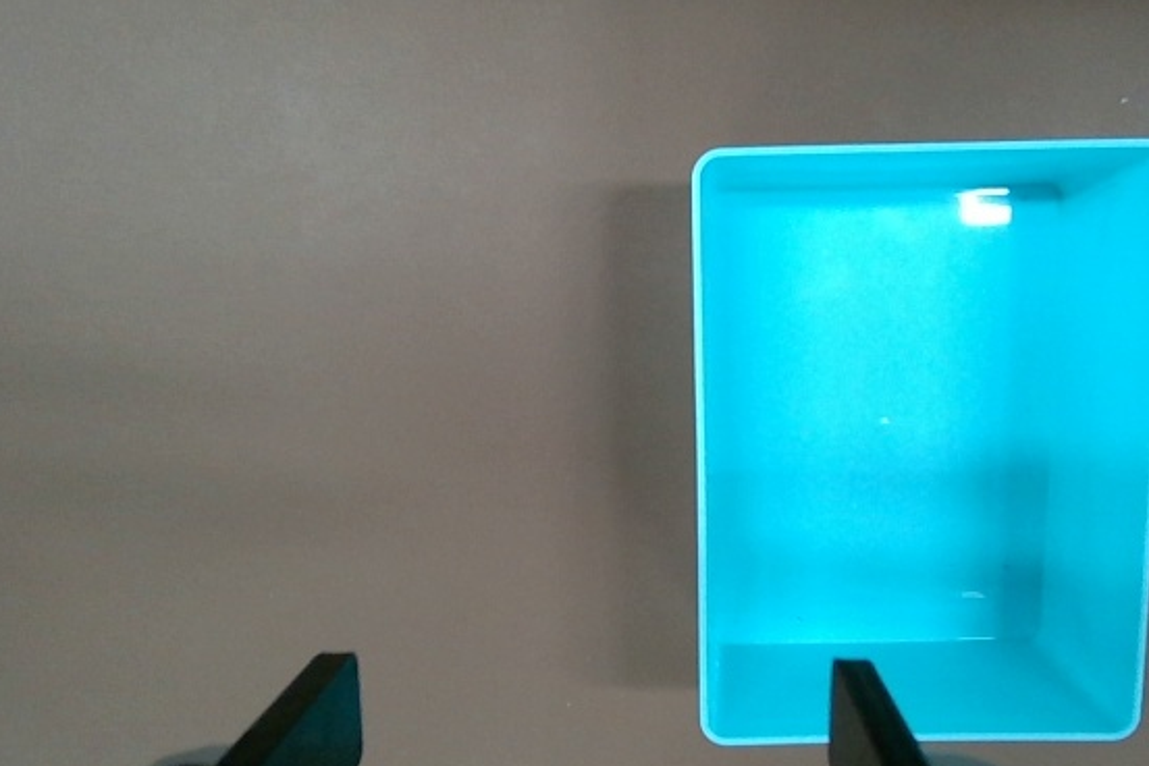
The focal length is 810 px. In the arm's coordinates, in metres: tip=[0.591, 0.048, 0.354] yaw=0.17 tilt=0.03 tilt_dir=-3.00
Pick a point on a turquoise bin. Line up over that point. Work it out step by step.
Turquoise bin: at (933, 318)
Spot straight below the gripper: (652, 413)
Offset right in the picture: about 0.178 m
Offset up in the picture: about 0.059 m
Picture right, in the arm's axes = (cos(yaw), sin(yaw)) = (cos(0.17), sin(0.17)) = (0.986, 0.169)
Picture up, in the arm's axes = (-sin(yaw), cos(yaw)) = (-0.169, 0.986)
Move = offset right * picture right + offset up * picture up = 0.178 * (0.986, 0.169) + 0.059 * (-0.169, 0.986) = (0.166, 0.088) m
Target = tip + move = (0.591, 0.048) + (0.166, 0.088) = (0.757, 0.136) m
Distance to move = sqrt(0.166^2 + 0.088^2) = 0.188 m
Already lined up (within 0.02 m)? 0.188 >= 0.02, so no
